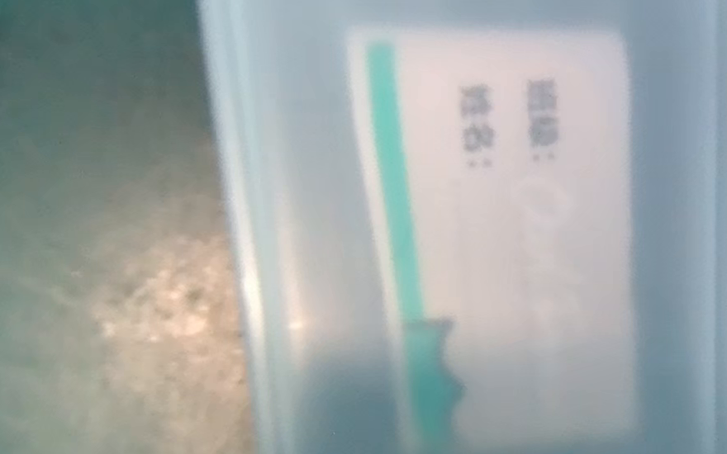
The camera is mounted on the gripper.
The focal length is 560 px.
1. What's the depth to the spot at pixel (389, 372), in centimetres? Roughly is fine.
approx. 10cm
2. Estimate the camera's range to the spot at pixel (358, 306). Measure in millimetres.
approx. 100mm
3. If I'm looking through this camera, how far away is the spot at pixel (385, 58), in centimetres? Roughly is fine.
approx. 9cm
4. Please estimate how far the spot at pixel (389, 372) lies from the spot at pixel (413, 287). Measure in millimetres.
approx. 15mm
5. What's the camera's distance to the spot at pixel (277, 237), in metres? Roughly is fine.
approx. 0.10m
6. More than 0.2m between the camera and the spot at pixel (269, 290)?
no
